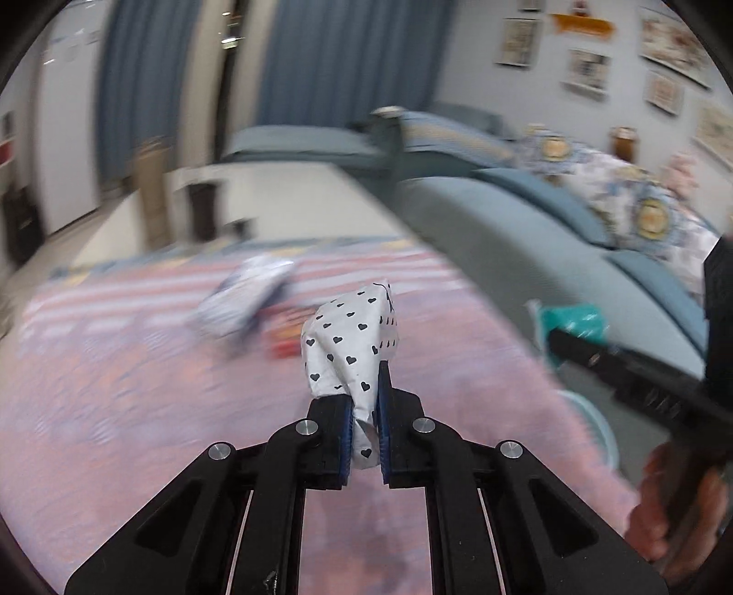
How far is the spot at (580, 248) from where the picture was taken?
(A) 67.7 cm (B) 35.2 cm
A
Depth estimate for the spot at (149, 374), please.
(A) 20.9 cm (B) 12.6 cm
A
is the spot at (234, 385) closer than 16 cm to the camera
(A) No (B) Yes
A
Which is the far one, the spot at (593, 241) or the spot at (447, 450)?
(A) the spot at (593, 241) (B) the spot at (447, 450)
A
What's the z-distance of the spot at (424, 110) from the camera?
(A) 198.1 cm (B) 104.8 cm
A
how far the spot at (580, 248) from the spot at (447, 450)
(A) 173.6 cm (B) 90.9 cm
B
